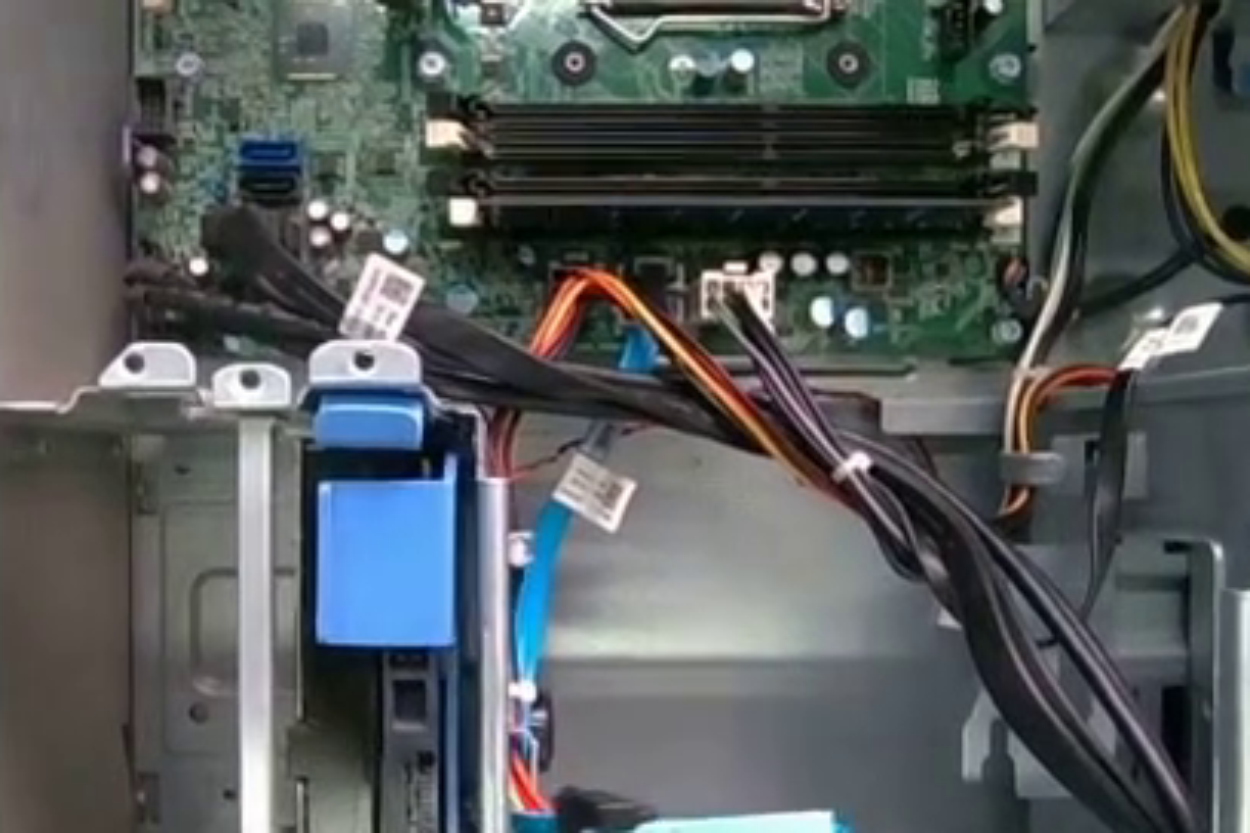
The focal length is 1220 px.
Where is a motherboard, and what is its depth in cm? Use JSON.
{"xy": [503, 7], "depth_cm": 32.7}
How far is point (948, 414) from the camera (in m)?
0.336
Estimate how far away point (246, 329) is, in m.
0.279
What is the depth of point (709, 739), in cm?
34.9
